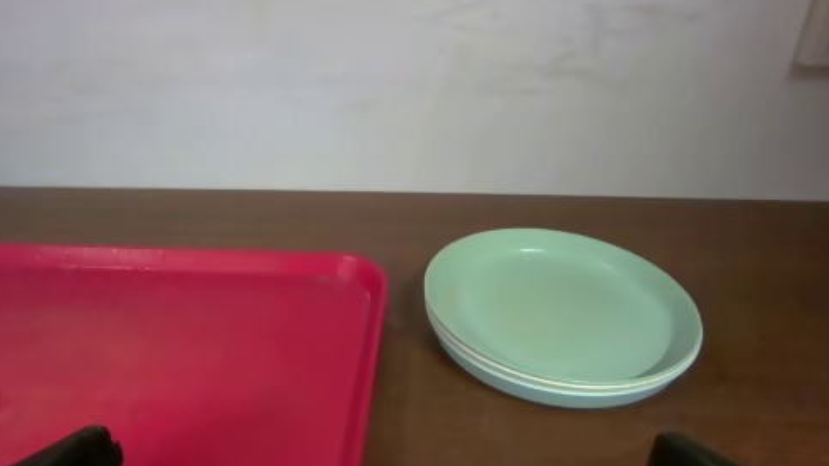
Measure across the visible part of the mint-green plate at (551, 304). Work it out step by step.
True size ≈ 18.0 cm
Edge pixels: (427, 302), (699, 320)
Size in the image = √((699 - 427)² + (320 - 302)²) = 273 px
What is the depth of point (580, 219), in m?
0.551
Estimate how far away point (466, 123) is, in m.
0.578
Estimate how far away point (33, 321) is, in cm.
42.0
